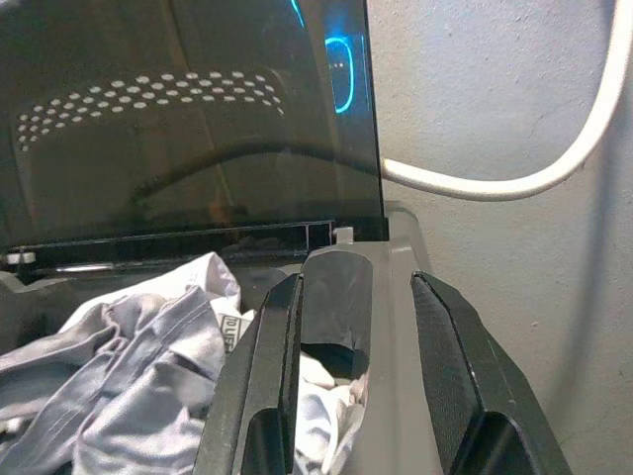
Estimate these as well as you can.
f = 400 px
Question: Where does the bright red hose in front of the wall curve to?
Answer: The hose is white, and curves upward.

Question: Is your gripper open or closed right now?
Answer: My gripper is open, with a gap between its two fingers.

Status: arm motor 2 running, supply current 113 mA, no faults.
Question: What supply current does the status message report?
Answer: The reported supply current is 113 mA.

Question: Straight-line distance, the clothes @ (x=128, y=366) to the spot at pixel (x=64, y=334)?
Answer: 6.4 centimeters

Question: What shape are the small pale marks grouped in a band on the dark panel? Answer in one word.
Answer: Round

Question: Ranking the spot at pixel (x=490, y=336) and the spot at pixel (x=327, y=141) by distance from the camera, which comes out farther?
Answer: the spot at pixel (x=327, y=141)

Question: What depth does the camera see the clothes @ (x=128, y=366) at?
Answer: 22.4 centimeters

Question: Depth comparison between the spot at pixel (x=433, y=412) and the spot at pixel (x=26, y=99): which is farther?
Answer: the spot at pixel (x=26, y=99)

